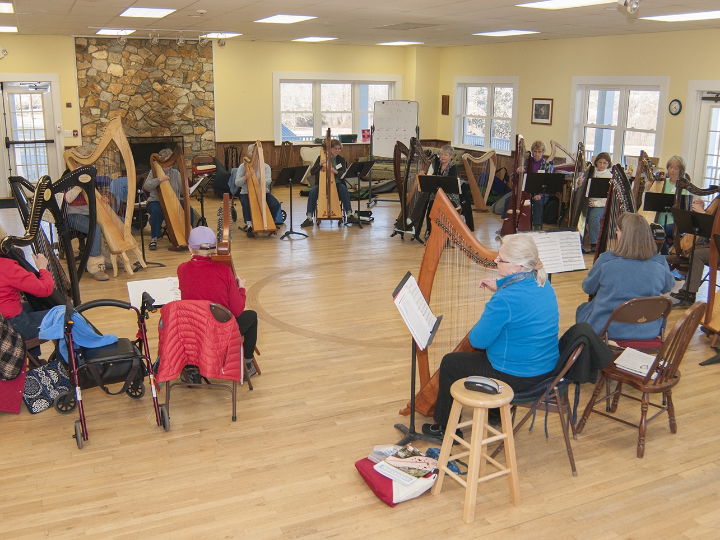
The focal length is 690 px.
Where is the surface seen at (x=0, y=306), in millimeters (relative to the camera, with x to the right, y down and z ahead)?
(-2164, 221, 4248)

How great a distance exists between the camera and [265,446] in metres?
4.02

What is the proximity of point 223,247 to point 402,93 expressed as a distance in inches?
452

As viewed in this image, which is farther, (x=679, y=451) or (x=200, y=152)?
(x=200, y=152)

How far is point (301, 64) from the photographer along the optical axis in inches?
550

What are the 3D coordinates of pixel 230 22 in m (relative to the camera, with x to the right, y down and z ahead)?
(-1.76, -3.36, 9.45)

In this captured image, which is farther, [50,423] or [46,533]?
[50,423]

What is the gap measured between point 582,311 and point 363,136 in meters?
10.8

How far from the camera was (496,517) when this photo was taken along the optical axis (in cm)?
335

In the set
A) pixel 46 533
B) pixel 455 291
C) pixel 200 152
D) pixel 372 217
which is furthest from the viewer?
pixel 200 152

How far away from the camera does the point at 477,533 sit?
3225 millimetres

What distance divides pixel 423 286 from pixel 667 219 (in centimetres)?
528

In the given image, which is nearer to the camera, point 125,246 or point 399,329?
point 399,329

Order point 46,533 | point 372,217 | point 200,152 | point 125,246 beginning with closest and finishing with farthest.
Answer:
1. point 46,533
2. point 125,246
3. point 372,217
4. point 200,152

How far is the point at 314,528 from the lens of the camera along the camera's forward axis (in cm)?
326

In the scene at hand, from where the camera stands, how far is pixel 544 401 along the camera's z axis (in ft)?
11.6

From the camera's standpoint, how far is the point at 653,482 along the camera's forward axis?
12.0 feet

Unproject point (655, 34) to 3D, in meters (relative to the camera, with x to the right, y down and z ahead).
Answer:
(4.19, -3.34, 9.73)

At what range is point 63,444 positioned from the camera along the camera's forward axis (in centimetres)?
402

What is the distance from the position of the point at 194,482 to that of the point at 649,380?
8.39 feet

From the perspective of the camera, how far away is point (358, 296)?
6917 millimetres

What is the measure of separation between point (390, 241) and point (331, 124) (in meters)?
6.09

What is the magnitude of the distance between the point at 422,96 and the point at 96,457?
1226 centimetres
